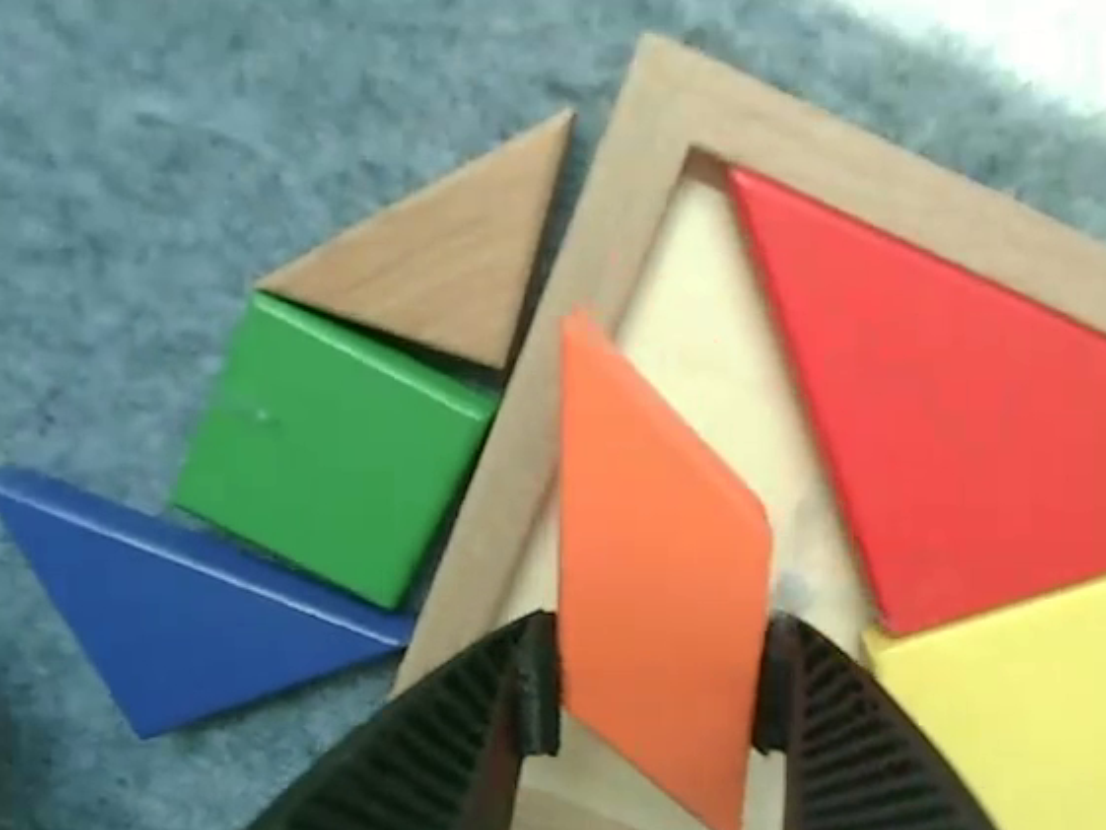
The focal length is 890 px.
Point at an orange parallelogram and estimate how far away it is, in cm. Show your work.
Position in the image: (653, 553)
Opposite edges: (558, 578), (771, 578)
Span in pixels = 771 - 558 = 213 px
Physical span ≈ 2.6 cm
Depth = focal length · physical span / span in pixels = 890 · 2.6 / 213 = 10.9 cm
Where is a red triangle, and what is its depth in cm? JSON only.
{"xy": [959, 434], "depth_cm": 11.3}
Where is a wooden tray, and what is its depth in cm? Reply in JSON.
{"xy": [623, 217], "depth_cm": 10.7}
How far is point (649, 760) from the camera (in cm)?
11.9
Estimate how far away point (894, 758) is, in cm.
9.2
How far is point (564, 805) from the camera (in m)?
0.141
